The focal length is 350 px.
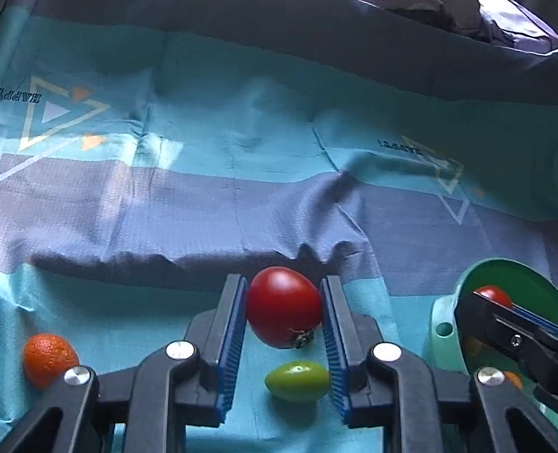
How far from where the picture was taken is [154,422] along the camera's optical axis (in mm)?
58

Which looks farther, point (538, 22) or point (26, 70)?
point (538, 22)

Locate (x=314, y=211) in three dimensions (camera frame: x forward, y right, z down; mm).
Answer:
(337, 34, -15)

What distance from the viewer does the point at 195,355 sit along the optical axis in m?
0.080

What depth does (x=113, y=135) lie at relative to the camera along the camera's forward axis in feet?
1.206

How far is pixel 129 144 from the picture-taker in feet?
1.192

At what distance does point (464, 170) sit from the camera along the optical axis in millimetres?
543

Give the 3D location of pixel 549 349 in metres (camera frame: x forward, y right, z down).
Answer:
(0.083, 0.088, 0.043)

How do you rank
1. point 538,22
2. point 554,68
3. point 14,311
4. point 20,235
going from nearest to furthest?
point 14,311, point 20,235, point 554,68, point 538,22

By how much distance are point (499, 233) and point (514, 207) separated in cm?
13.3

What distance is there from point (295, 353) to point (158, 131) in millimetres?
294

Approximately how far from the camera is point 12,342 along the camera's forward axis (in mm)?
172

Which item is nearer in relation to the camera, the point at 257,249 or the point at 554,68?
the point at 257,249

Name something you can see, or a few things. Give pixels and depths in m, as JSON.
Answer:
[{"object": "red tomato", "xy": [284, 307], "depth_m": 0.111}, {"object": "striped cloth", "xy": [174, 169], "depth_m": 0.361}]

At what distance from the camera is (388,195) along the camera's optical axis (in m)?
0.424

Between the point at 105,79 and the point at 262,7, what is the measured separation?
0.264 metres

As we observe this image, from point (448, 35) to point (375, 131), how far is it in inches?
9.03

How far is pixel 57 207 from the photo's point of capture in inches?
11.19
